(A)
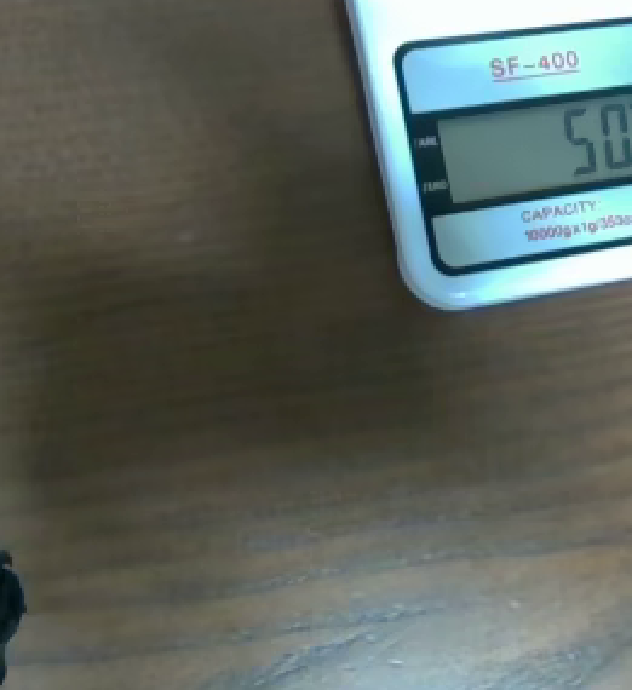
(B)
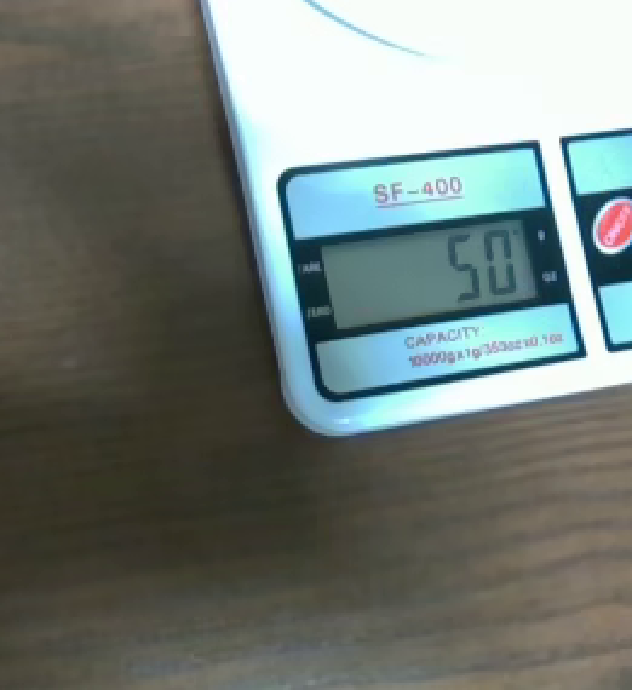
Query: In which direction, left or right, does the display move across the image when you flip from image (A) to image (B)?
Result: left
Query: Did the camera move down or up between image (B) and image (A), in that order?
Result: down
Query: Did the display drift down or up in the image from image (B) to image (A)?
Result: up
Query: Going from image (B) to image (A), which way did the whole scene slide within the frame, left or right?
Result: right
